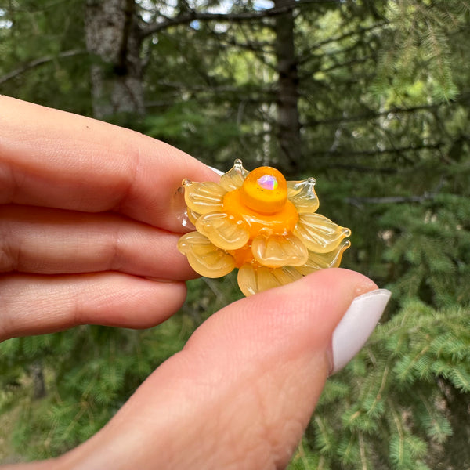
To grasp the glass flower pendant, the gripper must open about 2.8 cm.
